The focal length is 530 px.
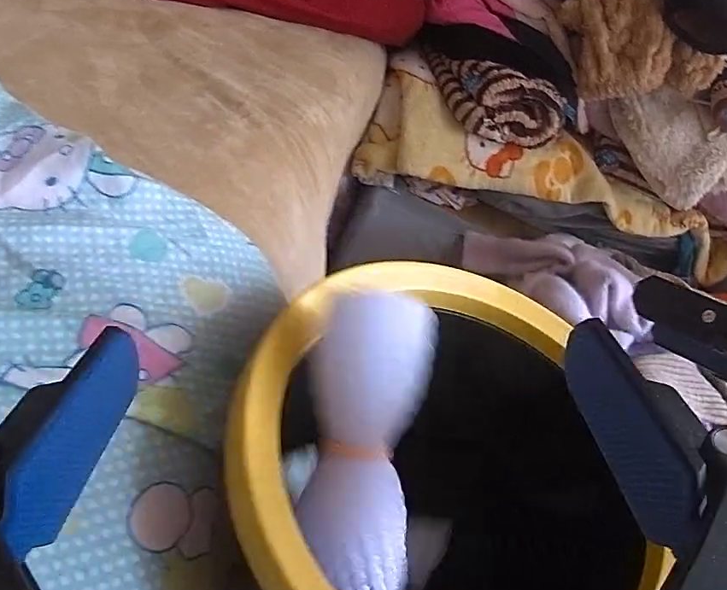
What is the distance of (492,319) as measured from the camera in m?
0.353

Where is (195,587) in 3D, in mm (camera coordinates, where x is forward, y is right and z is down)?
(201, -71, 135)

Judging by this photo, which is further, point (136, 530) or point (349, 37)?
point (349, 37)

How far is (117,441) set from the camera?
0.207m

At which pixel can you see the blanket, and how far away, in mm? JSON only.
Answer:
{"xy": [73, 202], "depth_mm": 269}

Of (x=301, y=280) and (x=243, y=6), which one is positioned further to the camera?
(x=243, y=6)

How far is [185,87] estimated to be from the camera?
0.447m

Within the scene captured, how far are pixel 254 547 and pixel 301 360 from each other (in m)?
0.100

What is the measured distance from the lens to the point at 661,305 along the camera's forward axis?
199 millimetres

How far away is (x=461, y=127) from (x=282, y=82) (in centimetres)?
34.9

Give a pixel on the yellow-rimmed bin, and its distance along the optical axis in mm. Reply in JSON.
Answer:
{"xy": [253, 467], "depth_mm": 189}

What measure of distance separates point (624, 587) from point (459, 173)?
0.667 m

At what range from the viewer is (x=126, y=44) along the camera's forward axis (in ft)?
1.538

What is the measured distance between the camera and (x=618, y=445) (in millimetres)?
93

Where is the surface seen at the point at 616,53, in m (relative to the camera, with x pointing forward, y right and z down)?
(0.656, 0.383, -0.341)

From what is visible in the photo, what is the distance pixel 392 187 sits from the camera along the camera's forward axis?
829 mm

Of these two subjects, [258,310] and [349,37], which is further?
[349,37]

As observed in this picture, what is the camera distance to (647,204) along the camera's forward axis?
32.35 inches

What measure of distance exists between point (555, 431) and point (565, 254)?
44.4 cm
